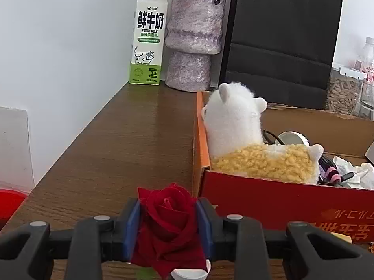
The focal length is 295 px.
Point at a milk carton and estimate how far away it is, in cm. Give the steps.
Pixel: (148, 39)
Endpoints: (133, 35), (164, 38)
Size in pixels = sqrt((164 - 133)^2 + (38 - 35)^2) = 31 px
True size ≈ 7.1 cm
Distance = focal length * true size / size in pixels = 295 * 7.1 / 31 = 67.6 cm
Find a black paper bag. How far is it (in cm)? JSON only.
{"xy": [282, 35], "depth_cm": 61.1}
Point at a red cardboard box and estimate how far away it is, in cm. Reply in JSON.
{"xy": [321, 212], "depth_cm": 21.1}
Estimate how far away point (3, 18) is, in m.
0.758
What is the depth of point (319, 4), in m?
0.568
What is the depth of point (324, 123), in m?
0.415
